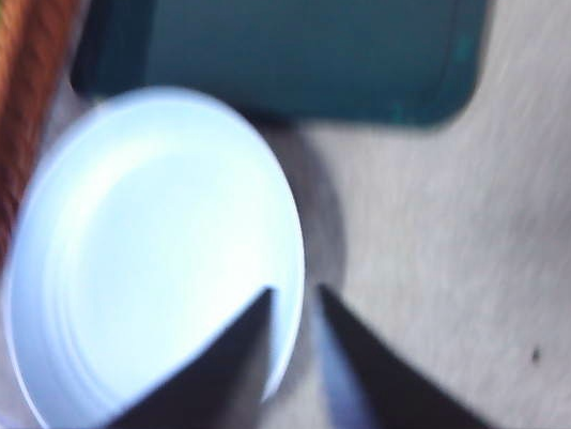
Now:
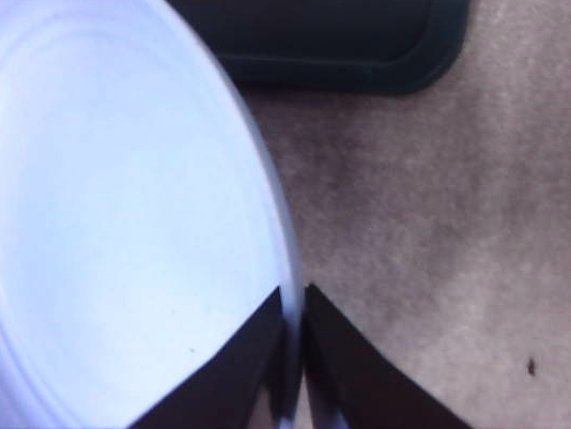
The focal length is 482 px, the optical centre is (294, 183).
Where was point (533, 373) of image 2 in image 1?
[537, 362]
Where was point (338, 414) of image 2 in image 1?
on the gripper
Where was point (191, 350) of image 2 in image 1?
hidden
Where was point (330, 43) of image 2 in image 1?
[367, 89]
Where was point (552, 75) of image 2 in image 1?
[547, 117]
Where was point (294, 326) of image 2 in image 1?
on the gripper
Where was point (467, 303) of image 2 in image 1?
[480, 302]
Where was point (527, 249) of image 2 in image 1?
[530, 256]
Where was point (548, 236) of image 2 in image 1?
[547, 245]
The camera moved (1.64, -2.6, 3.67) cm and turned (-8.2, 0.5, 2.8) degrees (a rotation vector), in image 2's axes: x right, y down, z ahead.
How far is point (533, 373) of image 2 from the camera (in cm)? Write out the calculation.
In image 1: (537, 362)
Lens distortion: small
With the camera's turn undone = (537, 362) rotated by (8.2, -0.5, -2.8) degrees = (529, 275)
Disparity in y = 275 - 373 = -98 px
Pixels from centre = 275 - 183 = 92 px
Depth = (focal length · move down - pixels from centre · move ahead) / disparity = (482 · (-2.6) - 92 · 3.67) / (-98) = (-1253.2 - 337.64) / (-98) = -1590.84 / (-98) = 16.2 cm
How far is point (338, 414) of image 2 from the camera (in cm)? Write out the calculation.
In image 1: it moves with the camera, so can't triangulate
Depth by eye ≈ 7.3 cm
